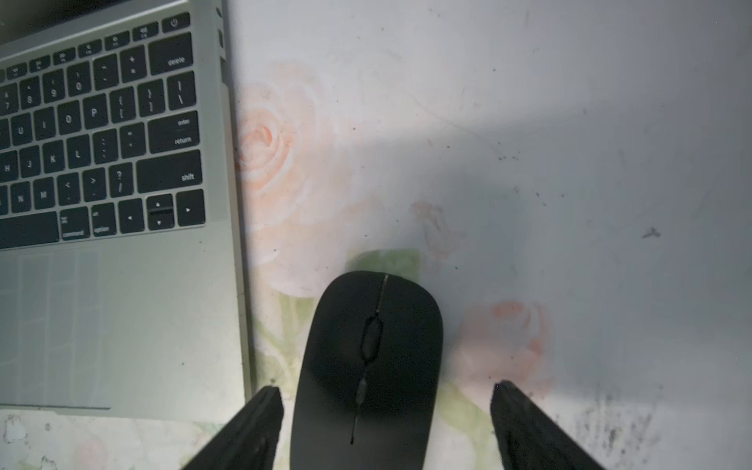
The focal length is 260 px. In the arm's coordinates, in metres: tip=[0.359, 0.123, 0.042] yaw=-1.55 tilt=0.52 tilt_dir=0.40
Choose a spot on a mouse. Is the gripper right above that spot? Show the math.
Mouse: at (369, 346)
Where the gripper would land: (385, 380)
Offset right in the image ≈ -0.007 m
Offset up in the image ≈ 0.011 m
Image right, in the arm's axes = (cos(yaw), sin(yaw)) = (cos(-1.55), sin(-1.55)) = (0.021, -1.000)
Image up, in the arm's axes = (-sin(yaw), cos(yaw)) = (1.000, 0.021)
Move = offset right * image right + offset up * image up = -0.007 * (0.021, -1.000) + 0.011 * (1.000, 0.021) = (0.011, 0.007) m
New position = tip + move = (0.359, 0.123) + (0.011, 0.007) = (0.370, 0.130) m
Length of the move = sqrt(0.011^2 + 0.007^2) = 0.013 m
Lined up (within 0.02 m)? 0.013 < 0.02, so yes
